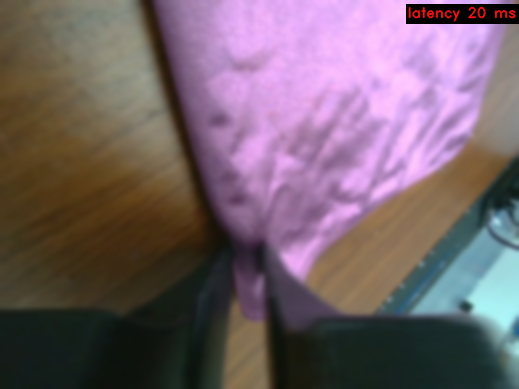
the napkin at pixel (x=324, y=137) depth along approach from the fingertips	1.8 inches
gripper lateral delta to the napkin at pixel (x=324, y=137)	Right by 1.5 inches
